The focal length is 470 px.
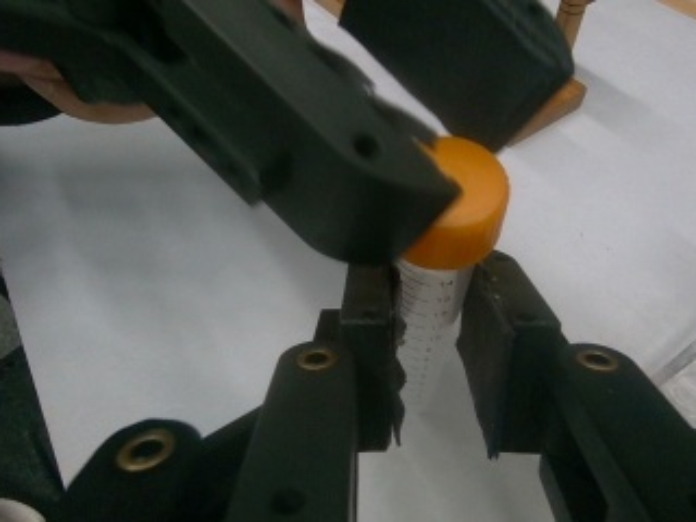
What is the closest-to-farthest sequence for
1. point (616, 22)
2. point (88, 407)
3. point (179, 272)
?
point (88, 407) < point (179, 272) < point (616, 22)

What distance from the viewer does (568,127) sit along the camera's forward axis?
0.29m

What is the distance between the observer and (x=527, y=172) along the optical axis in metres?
0.27

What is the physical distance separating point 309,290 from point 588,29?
0.31 metres

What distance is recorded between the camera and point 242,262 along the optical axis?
246 millimetres

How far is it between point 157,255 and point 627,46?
0.35 metres

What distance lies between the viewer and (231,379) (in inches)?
8.26

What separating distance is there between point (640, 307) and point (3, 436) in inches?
13.23

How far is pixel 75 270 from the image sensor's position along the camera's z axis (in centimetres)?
25.0

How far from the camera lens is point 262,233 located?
0.26 meters

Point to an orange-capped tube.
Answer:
[449, 231]

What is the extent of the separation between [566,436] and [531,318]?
0.059ft

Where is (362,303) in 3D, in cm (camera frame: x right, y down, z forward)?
(0.2, 0.7, 8.0)

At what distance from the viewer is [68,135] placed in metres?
0.31

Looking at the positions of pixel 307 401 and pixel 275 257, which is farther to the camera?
pixel 275 257

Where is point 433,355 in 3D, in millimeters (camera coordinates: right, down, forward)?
(20, 22, 108)

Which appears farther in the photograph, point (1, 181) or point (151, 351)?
point (1, 181)

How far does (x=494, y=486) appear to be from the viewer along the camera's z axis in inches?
6.96
